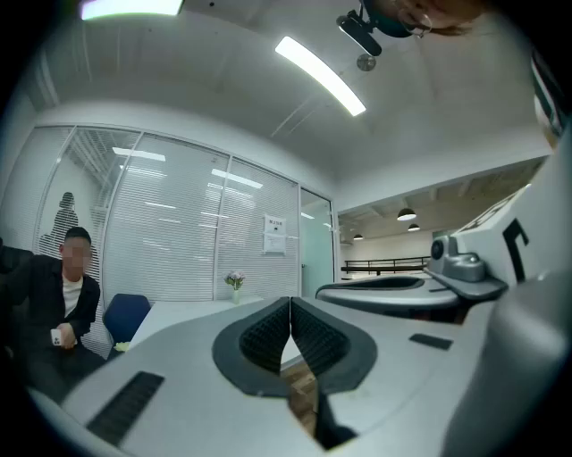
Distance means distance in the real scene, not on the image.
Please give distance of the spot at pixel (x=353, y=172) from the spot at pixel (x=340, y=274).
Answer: Approx. 2.09 m.
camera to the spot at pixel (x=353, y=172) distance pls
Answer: Approx. 2.52 m.
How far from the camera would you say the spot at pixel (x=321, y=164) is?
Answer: Approx. 2.70 m.
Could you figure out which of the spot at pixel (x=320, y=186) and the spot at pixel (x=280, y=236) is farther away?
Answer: The spot at pixel (x=320, y=186).
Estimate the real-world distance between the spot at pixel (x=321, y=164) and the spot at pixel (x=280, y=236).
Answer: Approx. 1.98 m.
